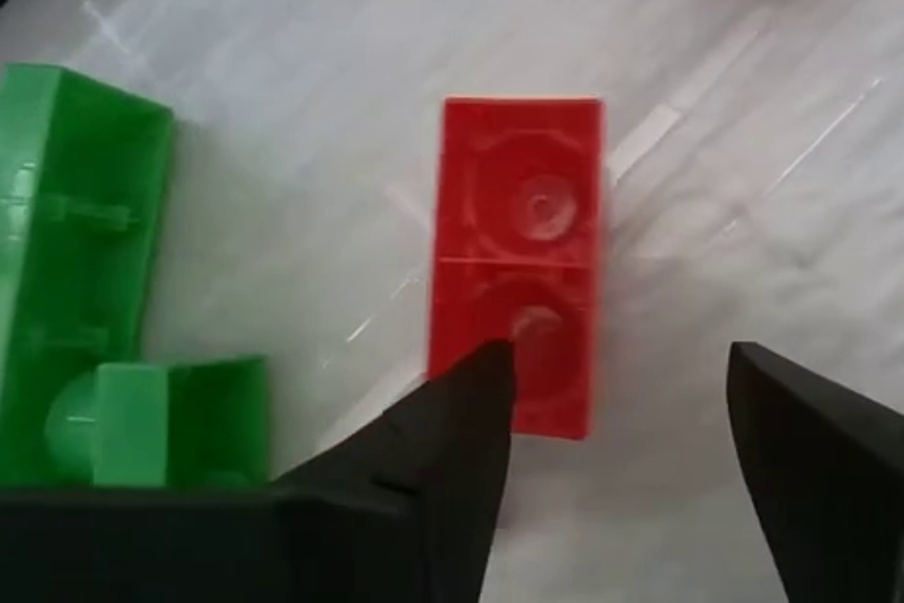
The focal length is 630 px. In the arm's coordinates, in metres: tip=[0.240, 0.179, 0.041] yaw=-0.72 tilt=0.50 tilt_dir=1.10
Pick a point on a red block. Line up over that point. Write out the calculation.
Red block: at (522, 266)
Spot straight below the gripper: (610, 366)
Error right in the image ≈ -0.013 m
Error up in the image ≈ 0.018 m
Image right, in the arm's axes = (cos(yaw), sin(yaw)) = (cos(-0.72), sin(-0.72)) = (0.752, -0.659)
Image up, in the arm's axes = (-sin(yaw), cos(yaw)) = (0.659, 0.752)
Move = error right × image right + error up × image up = -0.013 × (0.752, -0.659) + 0.018 × (0.659, 0.752) = (0.002, 0.022) m
Goal = tip + move = (0.240, 0.179) + (0.002, 0.022) = (0.242, 0.201) m
Distance to move = √(0.002² + 0.022²) = 0.022 m
Already lined up (within 0.02 m)? 0.022 ≥ 0.02, so no
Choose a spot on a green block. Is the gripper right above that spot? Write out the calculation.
Green block: at (49, 276)
Spot straight below the gripper: (610, 366)
Error right in the image ≈ -0.129 m
Error up in the image ≈ 0.021 m
Image right, in the arm's axes = (cos(yaw), sin(yaw)) = (cos(-0.72), sin(-0.72)) = (0.752, -0.659)
Image up, in the arm's axes = (-sin(yaw), cos(yaw)) = (0.659, 0.752)
Move = error right × image right + error up × image up = -0.129 × (0.752, -0.659) + 0.021 × (0.659, 0.752) = (-0.083, 0.101) m
Goal = tip + move = (0.240, 0.179) + (-0.083, 0.101) = (0.157, 0.280) m
Distance to move = √((-0.083)² + 0.101²) = 0.131 m
Lined up (within 0.02 m)? 0.131 ≥ 0.02, so no
